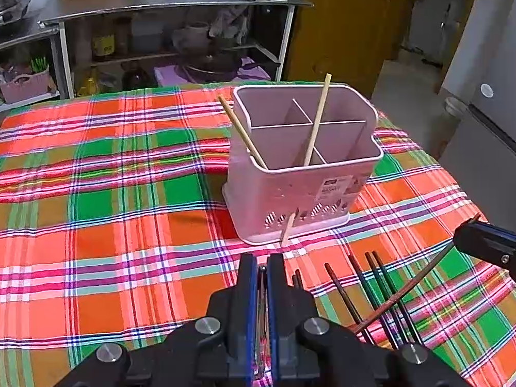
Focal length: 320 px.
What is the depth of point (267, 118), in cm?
34.4
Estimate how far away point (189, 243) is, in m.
0.33
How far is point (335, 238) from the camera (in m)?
0.37
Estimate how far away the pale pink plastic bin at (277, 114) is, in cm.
36.5
